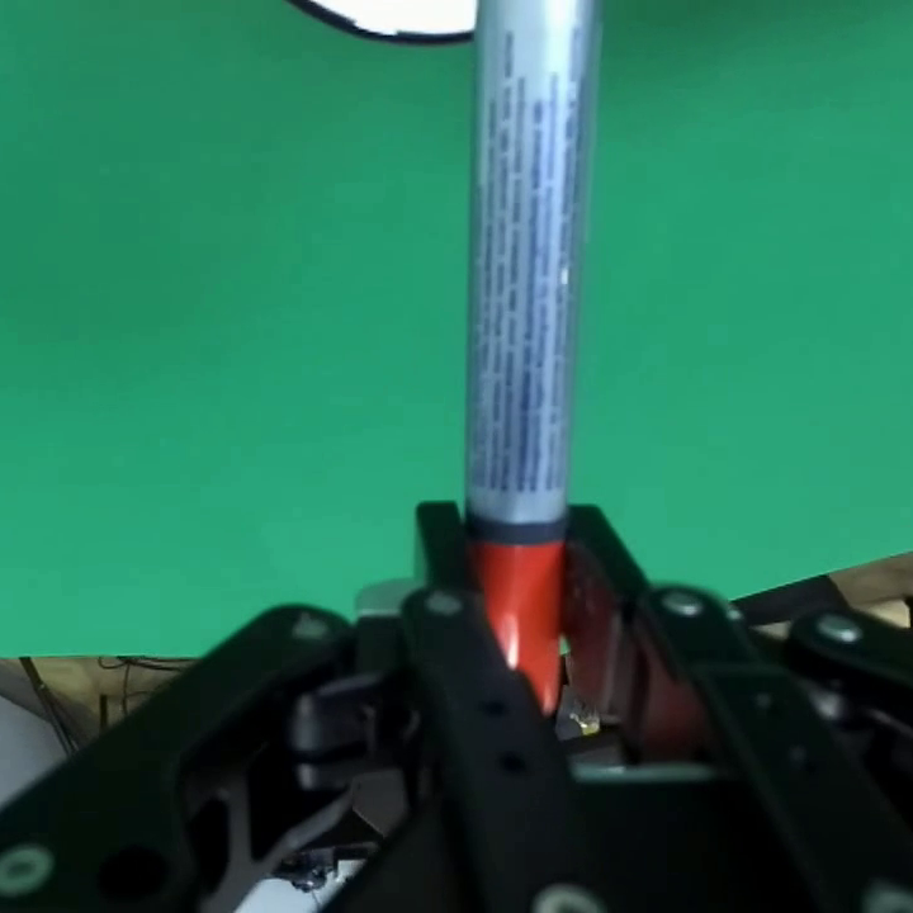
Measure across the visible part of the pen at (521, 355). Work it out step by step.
Real size ≈ 1.6 cm
Opposite edges: (468, 353), (572, 358)
Size in the image = sqrt((572 - 468)^2 + (358 - 353)^2) = 104 px
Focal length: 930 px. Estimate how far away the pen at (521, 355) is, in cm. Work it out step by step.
Depth = focal length * real size / size in the image = 930 * 1.6 / 104 = 14.3 cm
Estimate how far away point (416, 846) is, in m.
0.087
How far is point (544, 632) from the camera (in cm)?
16.2
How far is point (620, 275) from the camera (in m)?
0.376
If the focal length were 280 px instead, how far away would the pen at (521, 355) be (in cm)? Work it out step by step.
Depth = focal length * real size / size in the image = 280 * 1.6 / 104 = 4.3 cm
